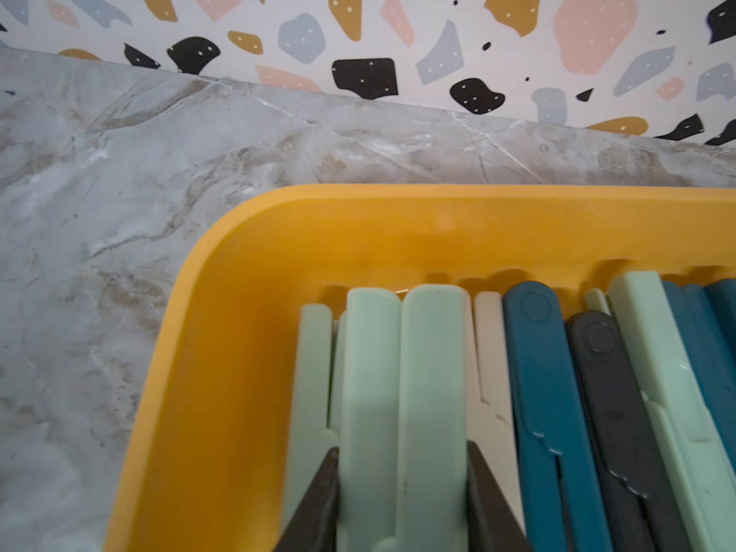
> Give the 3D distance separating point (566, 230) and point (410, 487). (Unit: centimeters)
14.2 cm.
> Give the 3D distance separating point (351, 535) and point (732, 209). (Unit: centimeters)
21.6 cm.
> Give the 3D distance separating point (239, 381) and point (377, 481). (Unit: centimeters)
9.8 cm.
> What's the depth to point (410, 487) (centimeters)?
7.0 cm.
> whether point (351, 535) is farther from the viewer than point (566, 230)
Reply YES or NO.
NO.
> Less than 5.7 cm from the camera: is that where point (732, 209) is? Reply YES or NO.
NO.
